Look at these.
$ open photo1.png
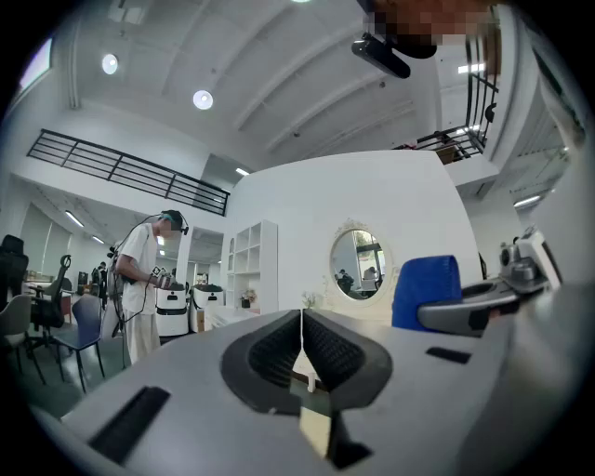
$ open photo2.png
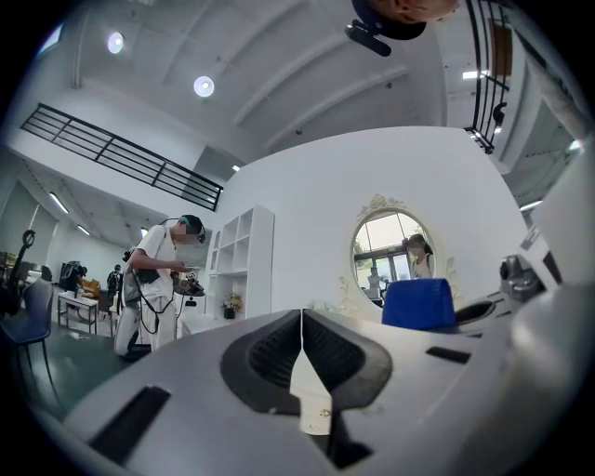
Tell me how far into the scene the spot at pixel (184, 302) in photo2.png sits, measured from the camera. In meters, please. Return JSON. {"answer_m": 1.59}
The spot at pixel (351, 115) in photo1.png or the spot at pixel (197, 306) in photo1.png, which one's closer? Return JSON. {"answer": "spot at pixel (197, 306) in photo1.png"}
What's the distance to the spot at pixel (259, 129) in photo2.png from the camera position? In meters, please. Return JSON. {"answer_m": 3.98}
